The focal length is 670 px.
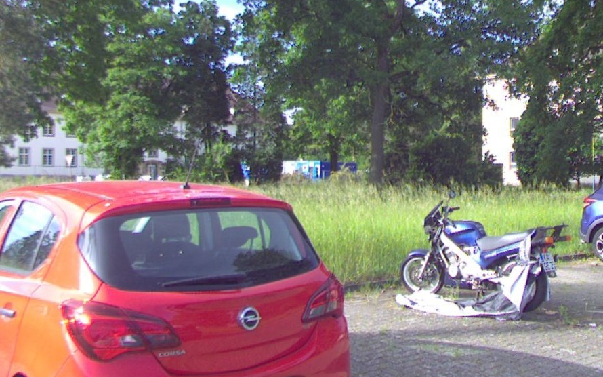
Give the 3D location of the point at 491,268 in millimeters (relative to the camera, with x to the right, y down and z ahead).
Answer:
(2135, 867, 7382)

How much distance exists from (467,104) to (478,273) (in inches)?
1070

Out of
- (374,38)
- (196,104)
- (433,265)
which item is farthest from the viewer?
(196,104)

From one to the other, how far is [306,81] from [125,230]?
26076 mm

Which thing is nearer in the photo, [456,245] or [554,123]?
[456,245]

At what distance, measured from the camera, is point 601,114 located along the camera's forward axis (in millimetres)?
30893

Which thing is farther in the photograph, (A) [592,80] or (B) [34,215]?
(A) [592,80]

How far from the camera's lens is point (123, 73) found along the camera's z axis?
48567 millimetres

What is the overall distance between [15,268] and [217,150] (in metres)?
44.5

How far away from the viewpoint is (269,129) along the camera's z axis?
5018 cm

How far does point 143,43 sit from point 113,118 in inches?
223

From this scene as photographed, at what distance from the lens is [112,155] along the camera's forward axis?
174 ft

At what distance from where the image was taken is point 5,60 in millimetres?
20815

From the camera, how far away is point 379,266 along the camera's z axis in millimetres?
9321

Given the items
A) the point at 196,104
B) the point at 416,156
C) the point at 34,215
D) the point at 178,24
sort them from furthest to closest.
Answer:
the point at 178,24, the point at 196,104, the point at 416,156, the point at 34,215

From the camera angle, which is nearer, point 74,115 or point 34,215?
point 34,215

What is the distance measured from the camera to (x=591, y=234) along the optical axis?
11.7 metres

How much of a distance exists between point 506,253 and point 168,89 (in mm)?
50394

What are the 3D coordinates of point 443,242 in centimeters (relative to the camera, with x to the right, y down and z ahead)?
(174, 63, 807)

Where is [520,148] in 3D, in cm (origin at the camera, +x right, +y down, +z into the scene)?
(1747, -303, 5183)

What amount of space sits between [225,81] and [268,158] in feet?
23.9

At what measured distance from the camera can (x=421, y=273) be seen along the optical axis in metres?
8.37

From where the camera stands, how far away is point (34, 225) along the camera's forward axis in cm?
375
